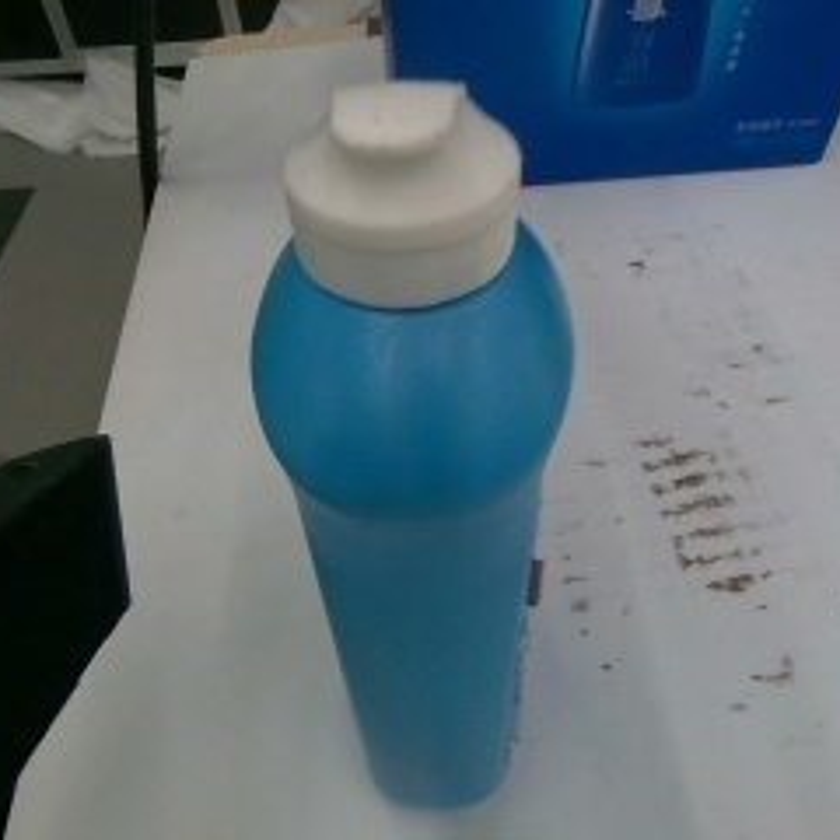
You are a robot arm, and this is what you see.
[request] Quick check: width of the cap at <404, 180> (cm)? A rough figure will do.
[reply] Around 3 cm across.
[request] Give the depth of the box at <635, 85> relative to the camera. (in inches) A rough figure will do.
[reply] About 15 in from the camera.
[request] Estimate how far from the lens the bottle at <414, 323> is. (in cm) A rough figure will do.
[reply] Its depth is about 10 cm.
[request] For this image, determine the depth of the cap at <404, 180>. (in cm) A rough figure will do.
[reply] Maybe 9 cm.
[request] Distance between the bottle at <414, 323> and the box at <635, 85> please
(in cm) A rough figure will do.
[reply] ~35 cm
